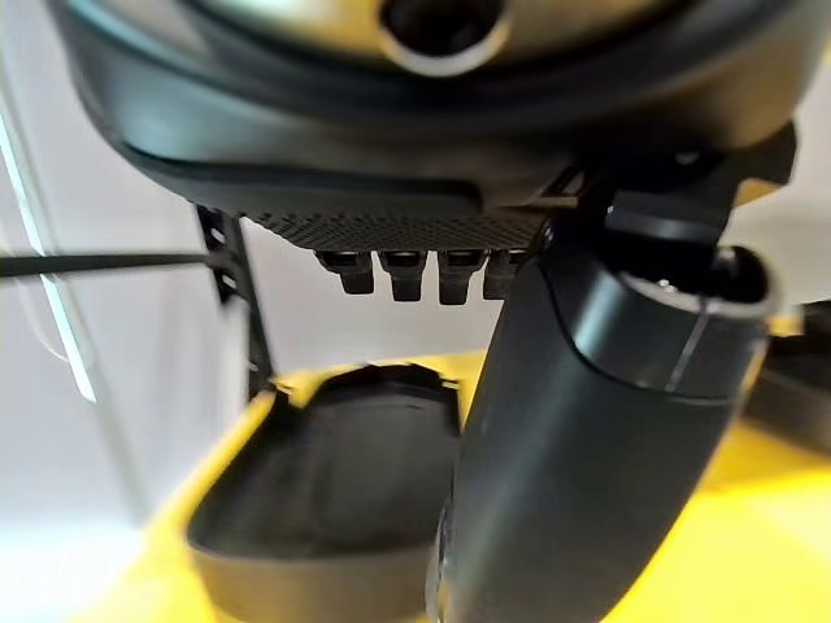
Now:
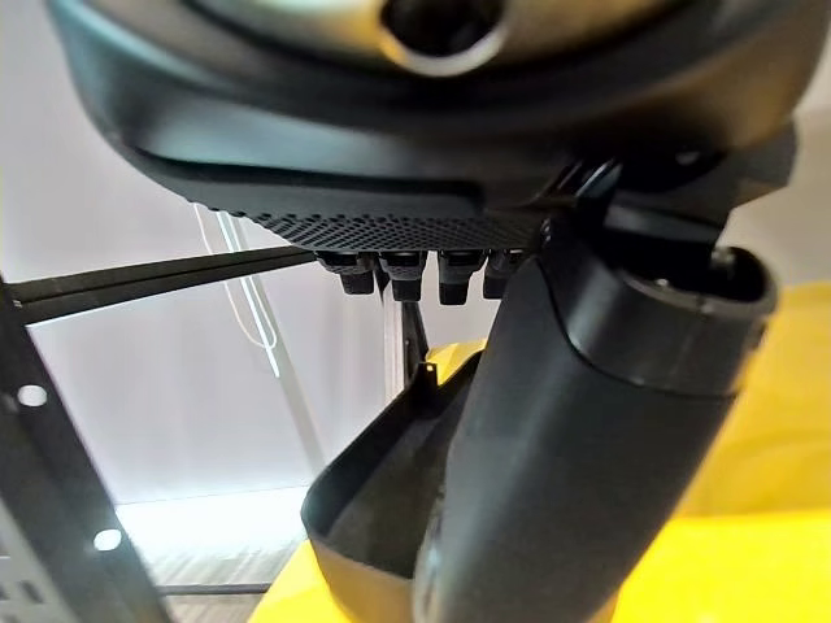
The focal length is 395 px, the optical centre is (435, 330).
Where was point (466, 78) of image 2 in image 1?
on the gripper
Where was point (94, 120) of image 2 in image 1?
on the gripper
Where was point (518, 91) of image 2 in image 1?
on the gripper
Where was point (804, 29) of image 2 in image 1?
on the gripper
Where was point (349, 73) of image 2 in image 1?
on the gripper
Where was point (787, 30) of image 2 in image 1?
on the gripper
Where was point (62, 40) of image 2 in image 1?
on the gripper
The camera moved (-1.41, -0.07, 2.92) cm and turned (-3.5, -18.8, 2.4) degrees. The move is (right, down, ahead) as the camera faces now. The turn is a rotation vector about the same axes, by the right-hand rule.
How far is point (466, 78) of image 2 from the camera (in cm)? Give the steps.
Match in image 1: it moves with the camera, so can't triangulate
Estimated depth ≈ 4.3 cm
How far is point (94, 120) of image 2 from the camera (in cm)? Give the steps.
Match in image 1: it moves with the camera, so can't triangulate
Estimated depth ≈ 5.1 cm
